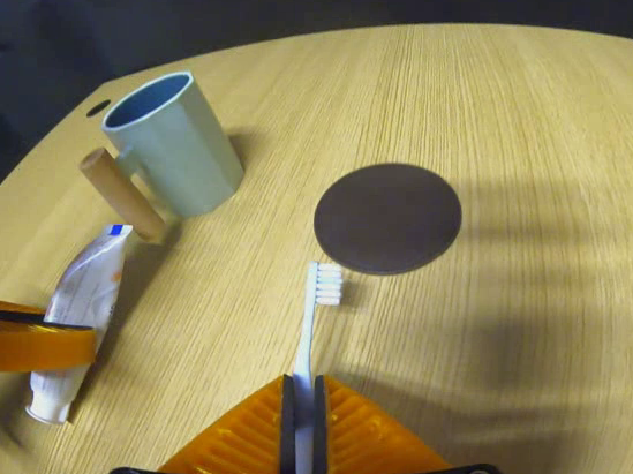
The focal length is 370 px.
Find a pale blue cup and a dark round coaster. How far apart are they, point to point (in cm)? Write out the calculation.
Pale blue cup: at (164, 129), depth ≈ 21.2 cm
Dark round coaster: at (390, 207), depth ≈ 22.5 cm
Difference in the image plane ≈ 15.0 cm
Depth difference = 22.5 − 21.2 = 1.3 cm
Total distance = √(difference in the image plane² + depth difference²) = √(15.0² + 1.3²) = 15.1 cm
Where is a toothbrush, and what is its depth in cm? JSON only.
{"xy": [323, 276], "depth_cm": 17.8}
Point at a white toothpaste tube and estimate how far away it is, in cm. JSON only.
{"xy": [82, 302], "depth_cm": 18.3}
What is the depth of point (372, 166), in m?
0.252
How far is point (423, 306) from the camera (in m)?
0.178
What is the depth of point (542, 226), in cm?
18.5
